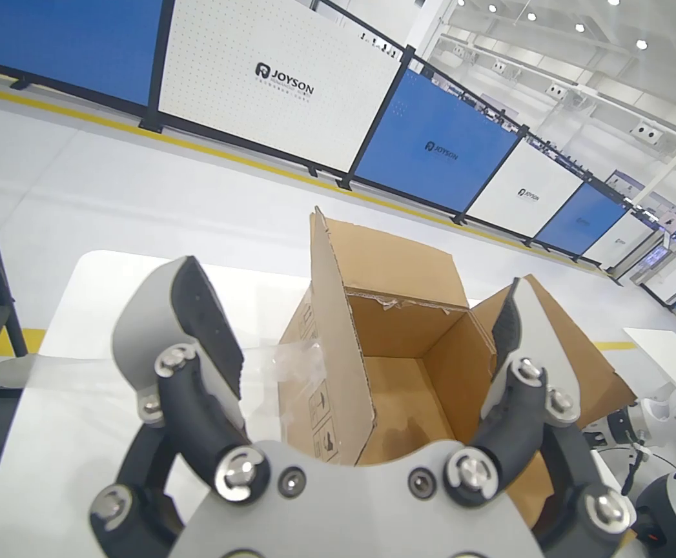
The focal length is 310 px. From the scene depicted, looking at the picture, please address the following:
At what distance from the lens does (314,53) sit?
77.10 inches

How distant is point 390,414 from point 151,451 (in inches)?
18.63

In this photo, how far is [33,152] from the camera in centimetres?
151.5

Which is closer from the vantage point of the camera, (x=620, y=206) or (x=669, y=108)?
(x=620, y=206)

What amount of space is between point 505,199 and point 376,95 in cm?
197.6

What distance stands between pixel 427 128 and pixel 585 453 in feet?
9.414

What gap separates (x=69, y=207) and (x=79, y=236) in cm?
19.8

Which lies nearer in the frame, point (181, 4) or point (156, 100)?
point (181, 4)

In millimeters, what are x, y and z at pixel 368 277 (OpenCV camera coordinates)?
(46, -3, 458)

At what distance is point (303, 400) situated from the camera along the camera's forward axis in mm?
368

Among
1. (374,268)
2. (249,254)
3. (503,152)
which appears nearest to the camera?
(374,268)

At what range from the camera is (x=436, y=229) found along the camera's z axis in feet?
9.807

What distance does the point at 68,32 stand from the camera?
1663mm

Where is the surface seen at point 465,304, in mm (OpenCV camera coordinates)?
(225, 45, 534)

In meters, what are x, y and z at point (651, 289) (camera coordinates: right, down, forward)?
(5.588, 0.214, 4.899)

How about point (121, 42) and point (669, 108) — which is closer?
point (121, 42)

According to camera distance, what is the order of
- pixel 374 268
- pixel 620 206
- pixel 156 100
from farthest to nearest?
pixel 620 206 → pixel 156 100 → pixel 374 268

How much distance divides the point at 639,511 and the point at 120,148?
337.1 centimetres

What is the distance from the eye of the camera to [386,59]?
2.063 meters

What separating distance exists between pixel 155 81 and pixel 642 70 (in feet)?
25.819

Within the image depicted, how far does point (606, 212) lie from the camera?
3.801m

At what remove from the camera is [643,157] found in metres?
4.787

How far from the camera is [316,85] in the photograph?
2102 mm
